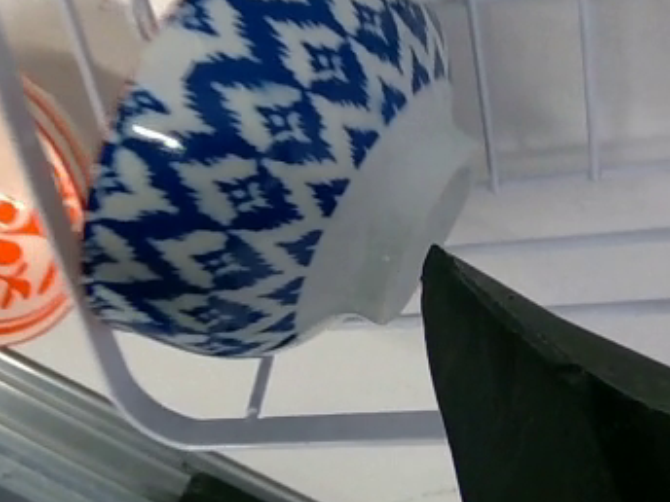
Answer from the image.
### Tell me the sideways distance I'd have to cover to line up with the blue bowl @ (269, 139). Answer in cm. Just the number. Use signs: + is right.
+1.3

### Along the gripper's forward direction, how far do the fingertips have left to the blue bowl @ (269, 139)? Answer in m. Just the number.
0.016

